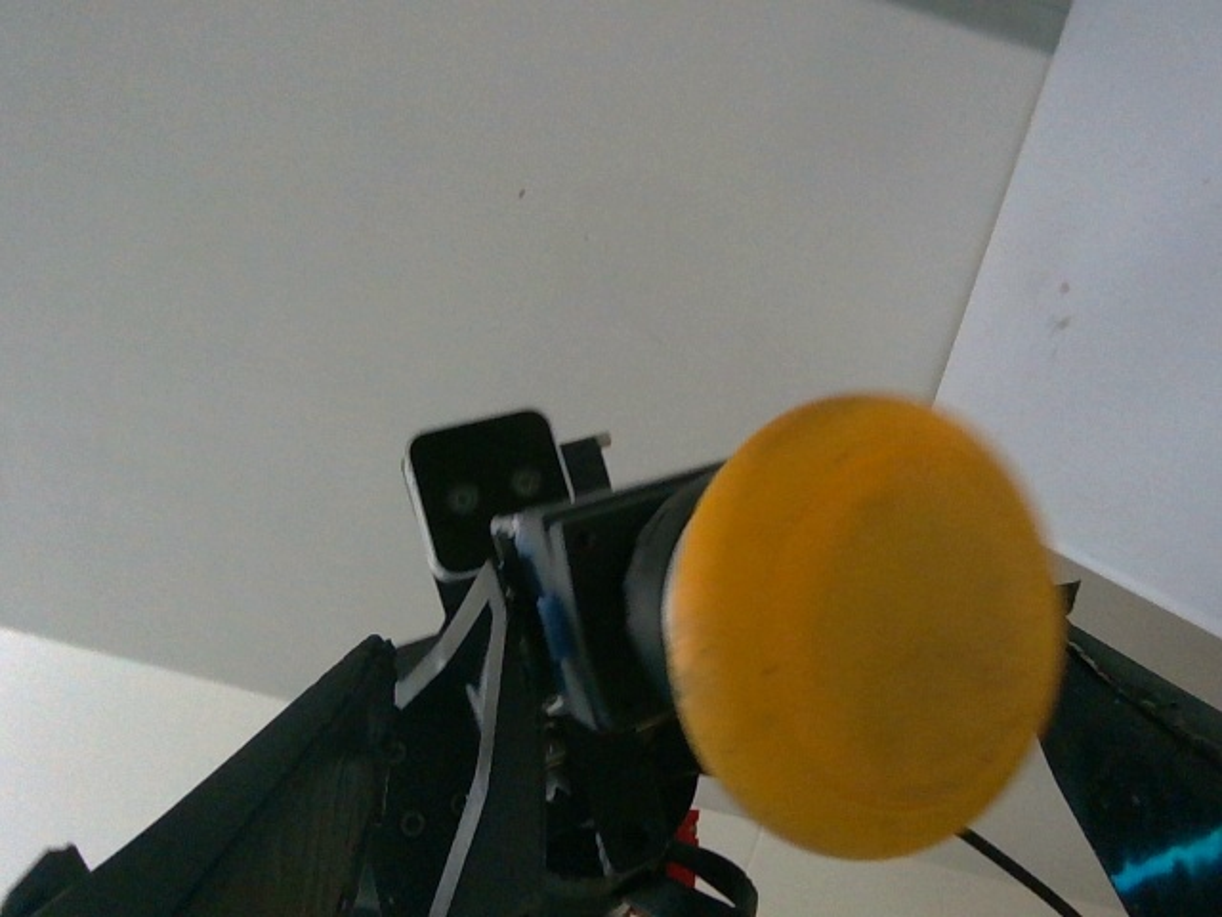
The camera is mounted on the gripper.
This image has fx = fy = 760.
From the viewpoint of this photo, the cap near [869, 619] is 6 cm away.
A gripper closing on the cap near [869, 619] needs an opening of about 4 cm.
